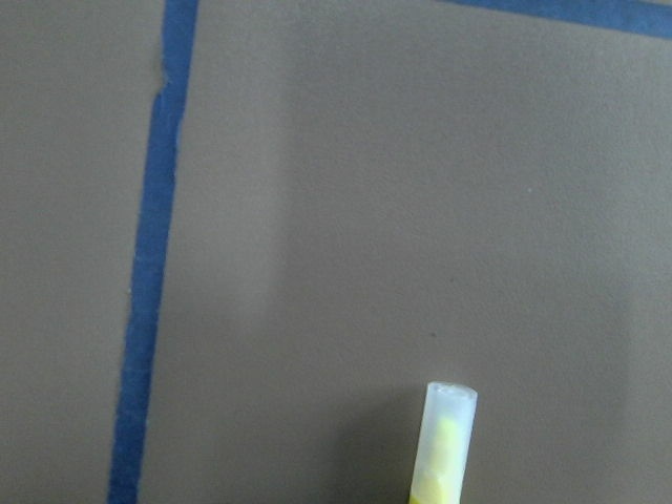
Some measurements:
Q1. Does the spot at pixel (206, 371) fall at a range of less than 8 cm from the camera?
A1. no

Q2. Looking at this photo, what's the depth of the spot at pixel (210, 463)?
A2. 15.9 cm

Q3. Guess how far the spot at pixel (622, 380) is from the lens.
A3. 16.3 cm

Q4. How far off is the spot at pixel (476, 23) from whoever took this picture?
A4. 15.3 cm

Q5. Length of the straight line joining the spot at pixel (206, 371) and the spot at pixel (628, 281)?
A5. 14.2 cm

